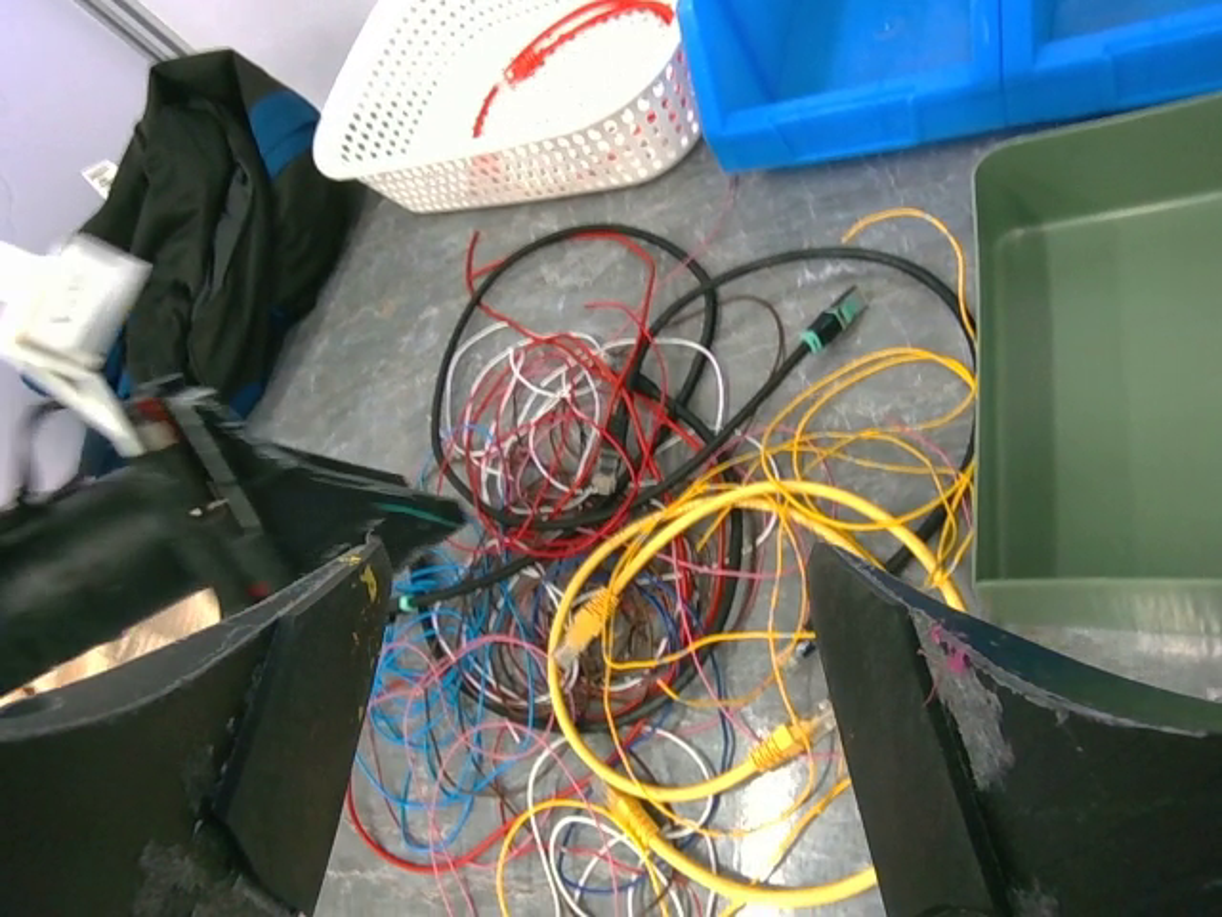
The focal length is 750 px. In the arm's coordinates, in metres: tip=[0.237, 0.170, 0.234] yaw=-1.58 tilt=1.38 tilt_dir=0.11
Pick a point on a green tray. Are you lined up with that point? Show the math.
Green tray: pixel (1096, 214)
Going straight down, the gripper lands at: (872, 711)
Offset right in the picture: about 0.139 m
Offset up in the picture: about 0.207 m
Picture right, in the arm's axes = (cos(yaw), sin(yaw)) = (cos(-1.58), sin(-1.58)) = (-0.009, -1.000)
Picture up, in the arm's axes = (-sin(yaw), cos(yaw)) = (1.000, -0.009)
Move = offset right * picture right + offset up * picture up = 0.139 * (-0.009, -1.000) + 0.207 * (1.000, -0.009) = (0.206, -0.141) m
Goal = tip + move = (0.237, 0.170) + (0.206, -0.141) = (0.443, 0.029) m
Length of the move = sqrt(0.206^2 + (-0.141)^2) = 0.250 m
Lined up (within 0.02 m)? 0.250 >= 0.02, so no
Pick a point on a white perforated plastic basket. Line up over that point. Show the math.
White perforated plastic basket: pixel (604, 115)
Going straight down, the gripper lands at: (872, 711)
Offset right in the picture: about -0.076 m
Offset up in the picture: about 0.325 m
Picture right, in the arm's axes = (cos(yaw), sin(yaw)) = (cos(-1.58), sin(-1.58)) = (-0.009, -1.000)
Picture up, in the arm's axes = (-sin(yaw), cos(yaw)) = (1.000, -0.009)
Move = offset right * picture right + offset up * picture up = -0.076 * (-0.009, -1.000) + 0.325 * (1.000, -0.009) = (0.326, 0.073) m
Goal = tip + move = (0.237, 0.170) + (0.326, 0.073) = (0.563, 0.243) m
Length of the move = sqrt(0.326^2 + 0.073^2) = 0.334 m
Already lined up (within 0.02 m)? 0.334 >= 0.02, so no
